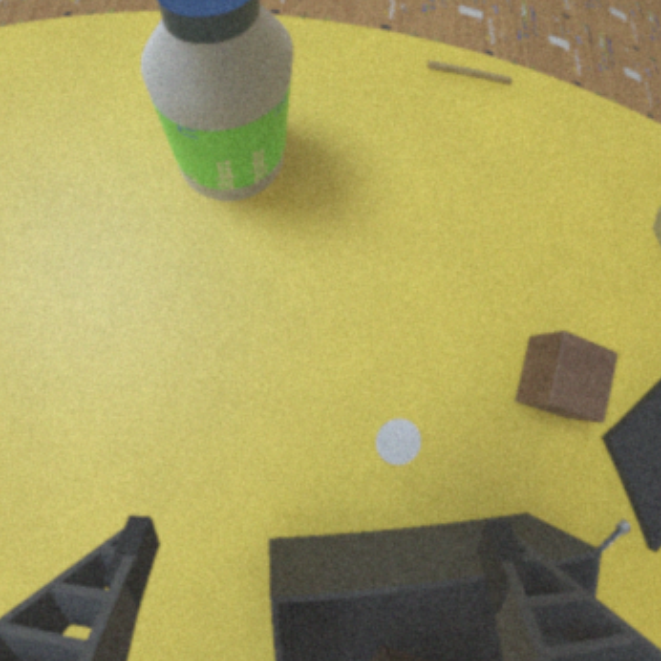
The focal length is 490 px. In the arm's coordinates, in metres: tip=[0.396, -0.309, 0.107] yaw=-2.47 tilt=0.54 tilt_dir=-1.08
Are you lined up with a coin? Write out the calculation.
Coin: pixel (398, 442)
Going straight down, the gripper lands at: (292, 456)
Offset right in the picture ≈ 0.050 m
Offset up in the picture ≈ 0.007 m
Picture right, in the arm's axes = (cos(yaw), sin(yaw)) = (cos(-2.47), sin(-2.47)) = (-0.783, -0.622)
Picture up, in the arm's axes = (-sin(yaw), cos(yaw)) = (0.622, -0.783)
Move = offset right × picture right + offset up × picture up = 0.050 × (-0.783, -0.622) + 0.007 × (0.622, -0.783) = (-0.035, -0.037) m
New position = tip + move = (0.396, -0.309) + (-0.035, -0.037) = (0.361, -0.346) m
Distance to move = √((-0.035)² + (-0.037)²) = 0.051 m
Lined up (within 0.02 m)? 0.051 ≥ 0.02, so no
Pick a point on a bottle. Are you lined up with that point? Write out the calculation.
Bottle: pixel (220, 75)
Going straight down, the gripper lands at: (292, 456)
Offset right in the picture ≈ -0.029 m
Offset up in the picture ≈ 0.128 m
Picture right, in the arm's axes = (cos(yaw), sin(yaw)) = (cos(-2.47), sin(-2.47)) = (-0.783, -0.622)
Picture up, in the arm's axes = (-sin(yaw), cos(yaw)) = (0.622, -0.783)
Move = offset right × picture right + offset up × picture up = -0.029 × (-0.783, -0.622) + 0.128 × (0.622, -0.783) = (0.102, -0.082) m
New position = tip + move = (0.396, -0.309) + (0.102, -0.082) = (0.498, -0.391) m
Distance to move = √(0.102² + (-0.082)²) = 0.131 m
Lined up (within 0.02 m)? 0.131 ≥ 0.02, so no
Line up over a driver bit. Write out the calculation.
Driver bit: pixel (469, 71)
Going straight down, the gripper lands at: (292, 456)
Offset right in the picture ≈ 0.095 m
Offset up in the picture ≈ 0.211 m
Picture right, in the arm's axes = (cos(yaw), sin(yaw)) = (cos(-2.47), sin(-2.47)) = (-0.783, -0.622)
Picture up, in the arm's axes = (-sin(yaw), cos(yaw)) = (0.622, -0.783)
Move = offset right × picture right + offset up × picture up = 0.095 × (-0.783, -0.622) + 0.211 × (0.622, -0.783) = (0.057, -0.224) m
New position = tip + move = (0.396, -0.309) + (0.057, -0.224) = (0.453, -0.533) m
Distance to move = √(0.057² + (-0.224)²) = 0.231 m
Lined up before the move (within 0.02 m)? 0.231 ≥ 0.02, so no
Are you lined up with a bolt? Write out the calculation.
Bolt: pixel (616, 533)
Going straight down, the gripper lands at: (292, 456)
Offset right in the picture ≈ 0.186 m
Offset up in the picture ≈ -0.049 m
Picture right, in the arm's axes = (cos(yaw), sin(yaw)) = (cos(-2.47), sin(-2.47)) = (-0.783, -0.622)
Picture up, in the arm's axes = (-sin(yaw), cos(yaw)) = (0.622, -0.783)
Move = offset right × picture right + offset up × picture up = 0.186 × (-0.783, -0.622) + (-0.049) × (0.622, -0.783) = (-0.176, -0.077) m
New position = tip + move = (0.396, -0.309) + (-0.176, -0.077) = (0.220, -0.386) m
Distance to move = √((-0.176)² + (-0.077)²) = 0.192 m
Lined up (within 0.02 m)? 0.192 ≥ 0.02, so no
